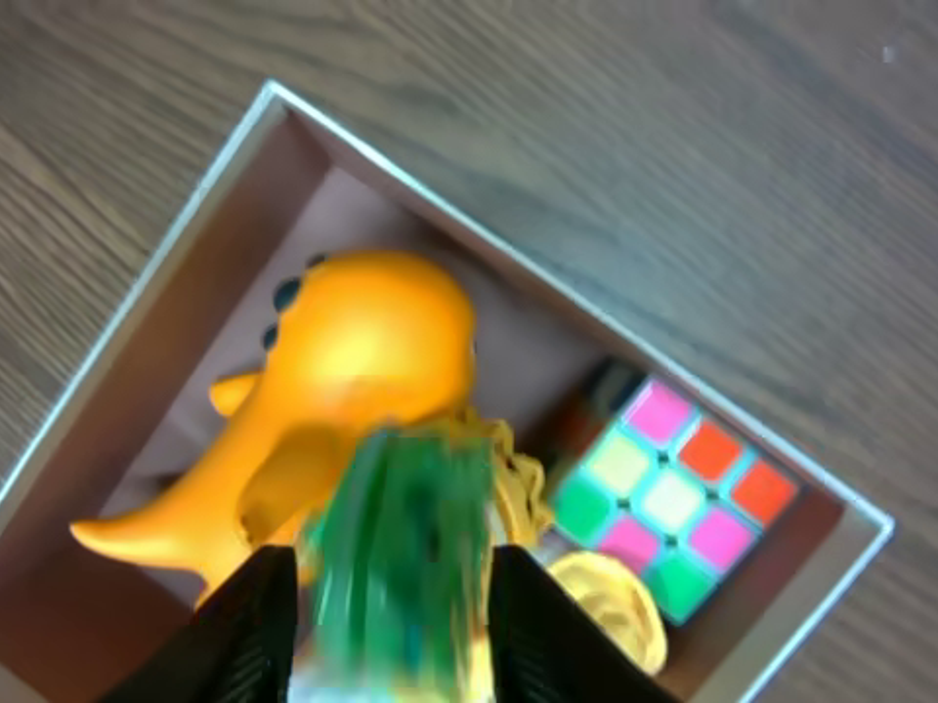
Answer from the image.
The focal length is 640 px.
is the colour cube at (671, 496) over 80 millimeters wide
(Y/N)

N

